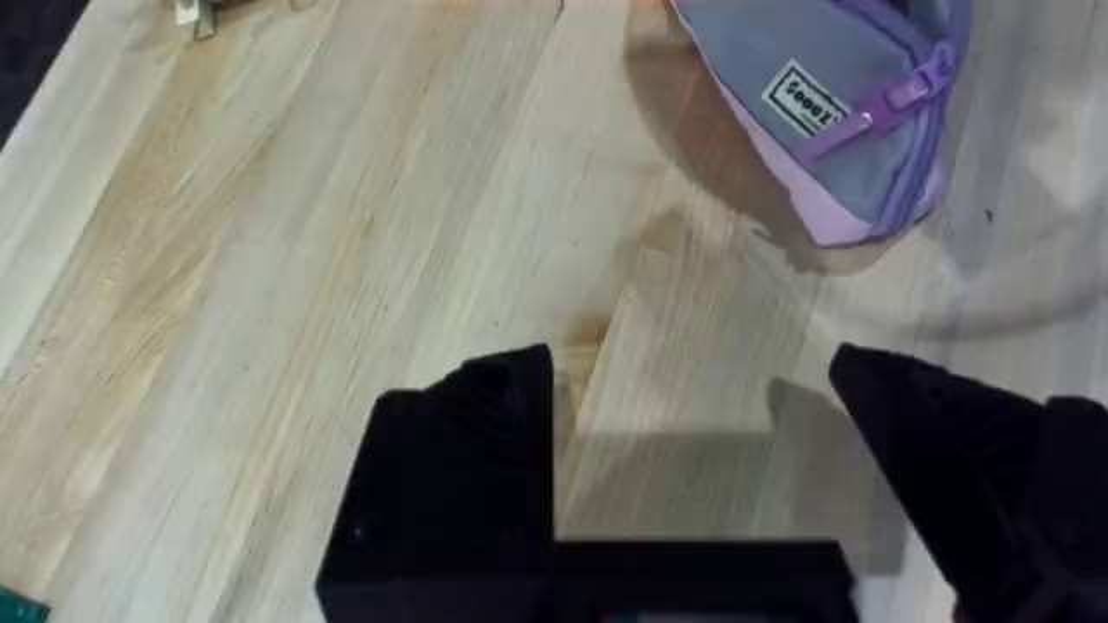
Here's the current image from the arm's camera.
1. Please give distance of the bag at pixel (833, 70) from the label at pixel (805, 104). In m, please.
~0.019 m
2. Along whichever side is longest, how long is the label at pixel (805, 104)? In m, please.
~0.032 m
